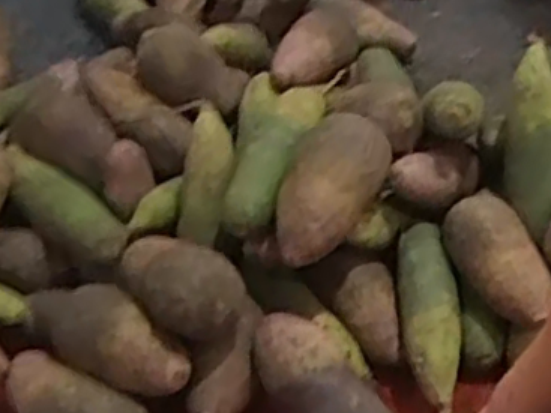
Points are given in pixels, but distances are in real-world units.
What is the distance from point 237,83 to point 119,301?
364mm

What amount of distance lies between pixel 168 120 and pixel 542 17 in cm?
65.1

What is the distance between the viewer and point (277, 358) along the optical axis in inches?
29.37

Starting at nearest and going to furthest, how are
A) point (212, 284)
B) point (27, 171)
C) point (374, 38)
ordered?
point (212, 284) → point (27, 171) → point (374, 38)

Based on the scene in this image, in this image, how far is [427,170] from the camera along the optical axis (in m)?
0.842

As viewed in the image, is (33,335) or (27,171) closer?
(33,335)

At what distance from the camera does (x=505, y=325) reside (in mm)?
802

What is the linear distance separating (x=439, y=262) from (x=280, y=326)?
163mm

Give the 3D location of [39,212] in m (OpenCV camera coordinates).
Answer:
(-0.223, 0.006, 0.872)

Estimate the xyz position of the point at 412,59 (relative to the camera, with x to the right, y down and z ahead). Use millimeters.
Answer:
(187, -201, 1222)

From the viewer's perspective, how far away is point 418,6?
132.0cm

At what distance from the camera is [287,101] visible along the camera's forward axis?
0.899 meters

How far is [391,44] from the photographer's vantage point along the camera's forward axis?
121.0cm

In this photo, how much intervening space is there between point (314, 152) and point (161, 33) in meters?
0.283

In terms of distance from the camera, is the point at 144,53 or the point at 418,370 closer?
the point at 418,370

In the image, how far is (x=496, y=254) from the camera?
776 millimetres

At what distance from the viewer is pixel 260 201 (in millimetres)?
811

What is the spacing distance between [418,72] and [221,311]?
0.596 m

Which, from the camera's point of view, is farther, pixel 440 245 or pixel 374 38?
pixel 374 38

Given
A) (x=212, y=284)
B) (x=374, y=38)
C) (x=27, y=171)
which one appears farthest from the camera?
(x=374, y=38)

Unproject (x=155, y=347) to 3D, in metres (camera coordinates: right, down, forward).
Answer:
(-0.099, 0.117, 0.754)

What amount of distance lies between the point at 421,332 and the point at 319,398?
0.354 feet

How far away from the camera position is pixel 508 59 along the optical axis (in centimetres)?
124.4
